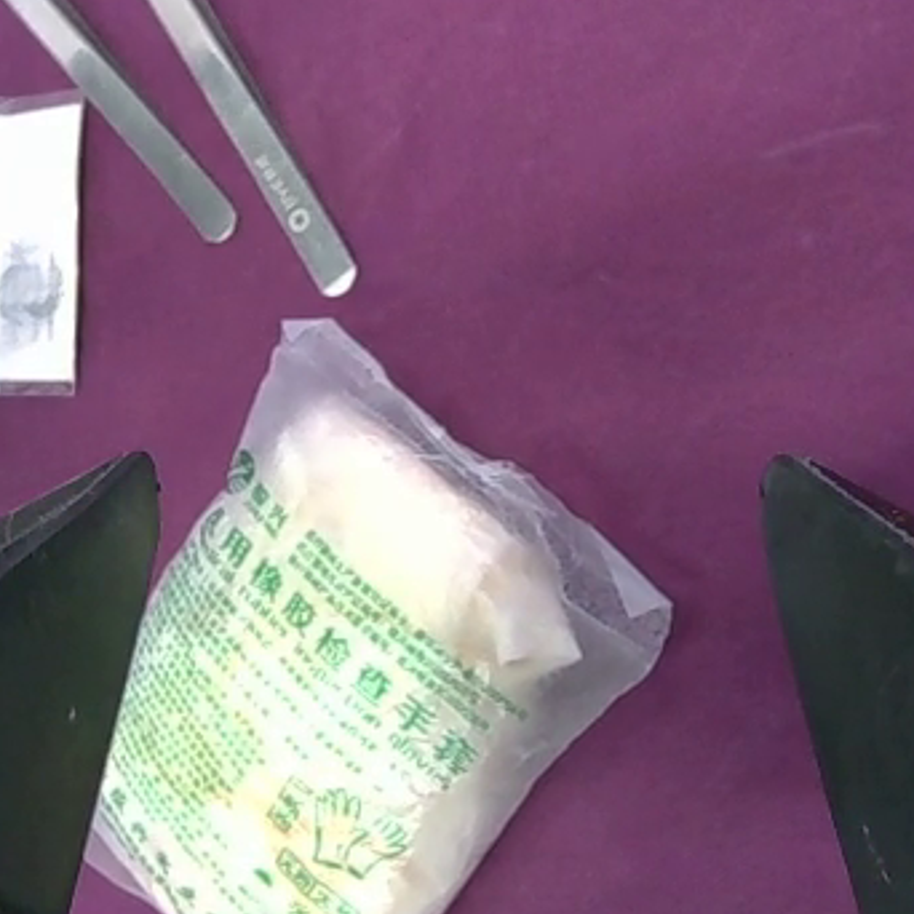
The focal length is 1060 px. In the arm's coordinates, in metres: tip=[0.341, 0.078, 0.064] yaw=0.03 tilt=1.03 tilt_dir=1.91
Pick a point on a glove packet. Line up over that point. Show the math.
Glove packet: at (367, 688)
Spot straight below the gripper: (575, 473)
Error right in the image ≈ -0.028 m
Error up in the image ≈ -0.036 m
Image right, in the arm's axes = (cos(yaw), sin(yaw)) = (cos(0.03), sin(0.03)) = (1.000, 0.030)
Image up, in the arm's axes = (-sin(yaw), cos(yaw)) = (-0.030, 1.000)
Move = error right × image right + error up × image up = -0.028 × (1.000, 0.030) + (-0.036) × (-0.030, 1.000) = (-0.027, -0.037) m
New position = tip + move = (0.341, 0.078) + (-0.027, -0.037) = (0.314, 0.041) m
Length of the move = √((-0.027)² + (-0.037)²) = 0.046 m
Lined up before moving (within 0.02 m)? 0.046 ≥ 0.02, so no
